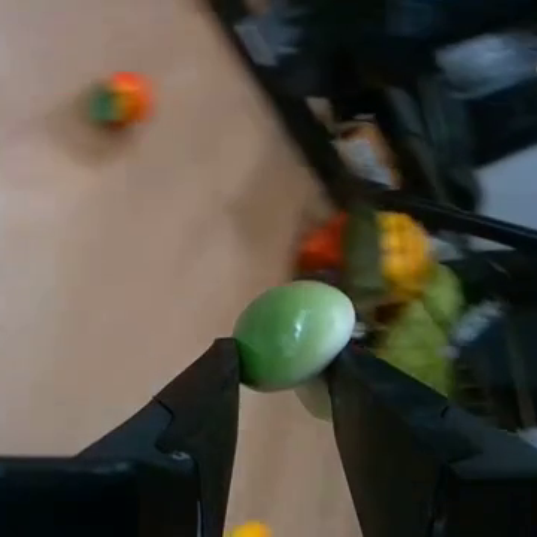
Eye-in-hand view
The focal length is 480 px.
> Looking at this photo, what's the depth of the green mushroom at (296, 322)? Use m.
0.101 m
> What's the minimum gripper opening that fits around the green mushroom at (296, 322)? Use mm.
26 mm
